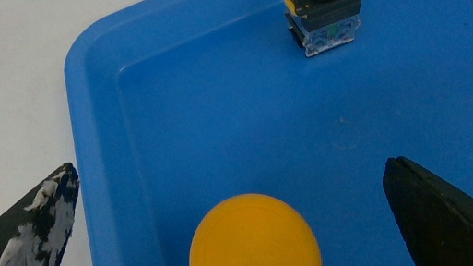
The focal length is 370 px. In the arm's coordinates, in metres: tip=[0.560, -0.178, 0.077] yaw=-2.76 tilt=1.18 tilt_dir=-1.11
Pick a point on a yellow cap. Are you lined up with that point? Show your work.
Yellow cap: at (254, 251)
Spot straight below the gripper: (241, 199)
Gap right in the image ≈ 0.002 m
Gap up in the image ≈ -0.016 m
Image right, in the arm's axes = (cos(yaw), sin(yaw)) = (cos(-2.76), sin(-2.76)) = (-0.928, -0.372)
Image up, in the arm's axes = (-sin(yaw), cos(yaw)) = (0.372, -0.928)
Move = gap right * image right + gap up * image up = 0.002 * (-0.928, -0.372) + (-0.016) * (0.372, -0.928) = (-0.008, 0.014) m
New position = tip + move = (0.560, -0.178) + (-0.008, 0.014) = (0.552, -0.164) m
Length of the move = sqrt((-0.008)^2 + 0.014^2) = 0.016 m
Lined up (within 0.02 m)? 0.016 < 0.02, so yes
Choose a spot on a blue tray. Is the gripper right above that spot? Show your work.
Blue tray: at (199, 104)
Spot straight below the gripper: (241, 199)
Gap right in the image ≈ -0.028 m
Gap up in the image ≈ 0.090 m
Image right, in the arm's axes = (cos(yaw), sin(yaw)) = (cos(-2.76), sin(-2.76)) = (-0.928, -0.372)
Image up, in the arm's axes = (-sin(yaw), cos(yaw)) = (0.372, -0.928)
Move = gap right * image right + gap up * image up = -0.028 * (-0.928, -0.372) + 0.090 * (0.372, -0.928) = (0.059, -0.073) m
New position = tip + move = (0.560, -0.178) + (0.059, -0.073) = (0.619, -0.251) m
Length of the move = sqrt(0.059^2 + (-0.073)^2) = 0.094 m
Lined up (within 0.02 m)? 0.094 >= 0.02, so no
